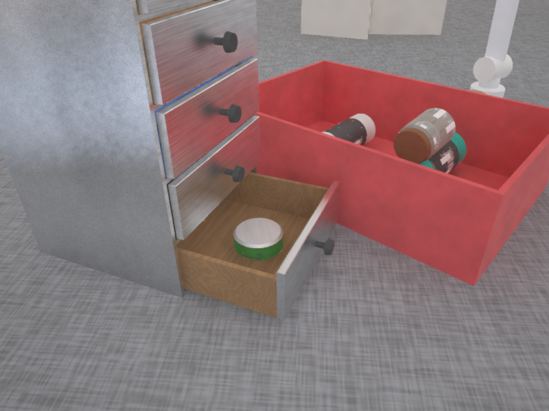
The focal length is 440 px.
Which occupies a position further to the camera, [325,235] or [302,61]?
[302,61]

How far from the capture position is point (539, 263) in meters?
0.744

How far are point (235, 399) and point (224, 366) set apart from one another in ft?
0.169

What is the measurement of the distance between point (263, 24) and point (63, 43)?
2.097 meters

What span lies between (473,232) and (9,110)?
0.693 meters

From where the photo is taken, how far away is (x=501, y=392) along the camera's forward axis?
54.4cm

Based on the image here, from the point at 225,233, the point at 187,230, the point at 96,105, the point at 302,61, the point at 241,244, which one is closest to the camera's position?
the point at 96,105

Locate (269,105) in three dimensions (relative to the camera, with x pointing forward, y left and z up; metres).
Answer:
(1.077, 0.013, 0.244)

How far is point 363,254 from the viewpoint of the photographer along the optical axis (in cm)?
76.8

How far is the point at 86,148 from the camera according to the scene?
59.6 centimetres

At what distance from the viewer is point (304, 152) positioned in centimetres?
82.7

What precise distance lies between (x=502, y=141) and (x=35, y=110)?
0.895 metres

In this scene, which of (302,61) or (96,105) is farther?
(302,61)

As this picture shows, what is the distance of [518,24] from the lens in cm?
236.7

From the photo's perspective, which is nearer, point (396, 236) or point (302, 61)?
point (396, 236)

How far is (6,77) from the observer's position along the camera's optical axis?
0.587m

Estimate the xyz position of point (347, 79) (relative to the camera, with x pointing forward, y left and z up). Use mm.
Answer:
(1156, -191, 332)

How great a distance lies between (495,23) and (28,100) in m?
1.275

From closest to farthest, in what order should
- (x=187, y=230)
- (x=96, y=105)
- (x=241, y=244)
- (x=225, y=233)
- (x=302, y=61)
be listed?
(x=96, y=105) → (x=187, y=230) → (x=241, y=244) → (x=225, y=233) → (x=302, y=61)

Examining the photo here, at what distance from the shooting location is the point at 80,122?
57.5cm

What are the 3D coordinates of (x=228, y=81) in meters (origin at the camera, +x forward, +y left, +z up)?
(0.652, 0.068, 0.183)

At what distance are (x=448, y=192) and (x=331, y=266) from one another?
22.2cm

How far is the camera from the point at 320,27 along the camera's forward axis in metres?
2.161
